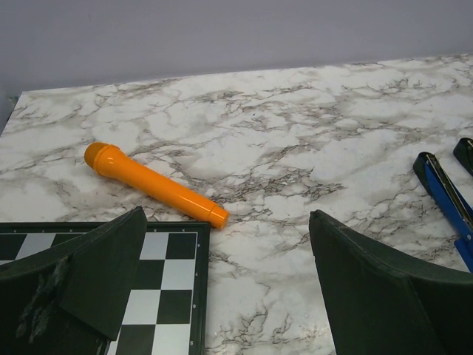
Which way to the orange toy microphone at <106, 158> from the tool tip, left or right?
Left.
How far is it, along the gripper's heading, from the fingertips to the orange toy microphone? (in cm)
Around 20.5 centimeters.
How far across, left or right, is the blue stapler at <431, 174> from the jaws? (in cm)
28.7 centimeters right.
